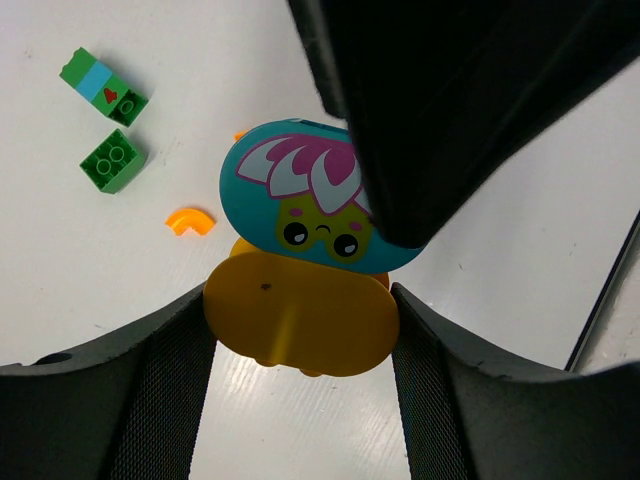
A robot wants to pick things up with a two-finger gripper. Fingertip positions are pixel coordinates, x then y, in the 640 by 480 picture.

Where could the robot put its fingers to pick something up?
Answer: [[89, 191], [152, 134]]

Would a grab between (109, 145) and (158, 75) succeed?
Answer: Yes

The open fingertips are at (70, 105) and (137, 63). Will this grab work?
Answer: Yes

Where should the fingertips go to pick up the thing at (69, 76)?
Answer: [[92, 114], [129, 67]]

